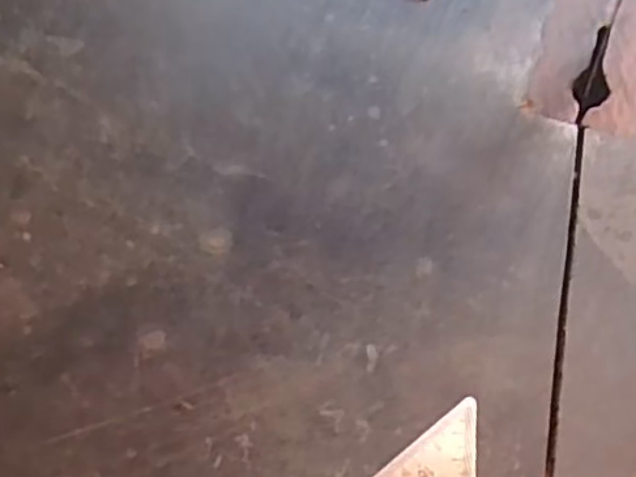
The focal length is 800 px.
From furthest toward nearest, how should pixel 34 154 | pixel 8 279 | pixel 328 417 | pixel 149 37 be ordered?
pixel 149 37, pixel 34 154, pixel 8 279, pixel 328 417

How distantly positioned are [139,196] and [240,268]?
0.062m

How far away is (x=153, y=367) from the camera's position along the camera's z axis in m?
0.337

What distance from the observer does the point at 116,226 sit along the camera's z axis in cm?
37.5

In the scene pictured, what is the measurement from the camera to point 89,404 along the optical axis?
330 mm

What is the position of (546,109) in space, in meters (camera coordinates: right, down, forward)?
(0.117, -0.066, 0.406)

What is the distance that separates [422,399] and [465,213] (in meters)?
0.095

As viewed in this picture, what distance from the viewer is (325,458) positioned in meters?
0.314

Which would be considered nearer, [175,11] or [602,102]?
[602,102]

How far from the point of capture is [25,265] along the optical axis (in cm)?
36.5

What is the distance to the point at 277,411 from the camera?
0.324 metres

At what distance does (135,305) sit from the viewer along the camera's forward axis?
0.353 metres

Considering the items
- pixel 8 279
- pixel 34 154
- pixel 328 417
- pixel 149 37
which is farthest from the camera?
pixel 149 37

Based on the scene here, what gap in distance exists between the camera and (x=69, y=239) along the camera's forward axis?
37.1cm

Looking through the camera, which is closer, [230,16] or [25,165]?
[25,165]

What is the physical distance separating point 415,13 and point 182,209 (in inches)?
6.75

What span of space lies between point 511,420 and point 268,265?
0.415ft

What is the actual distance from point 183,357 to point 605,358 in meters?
0.180

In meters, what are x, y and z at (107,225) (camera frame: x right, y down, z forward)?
(-0.095, -0.005, 0.374)

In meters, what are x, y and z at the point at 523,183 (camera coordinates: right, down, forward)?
(0.099, -0.026, 0.380)

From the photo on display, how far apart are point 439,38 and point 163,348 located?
0.220 meters

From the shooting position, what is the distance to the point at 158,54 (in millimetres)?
434
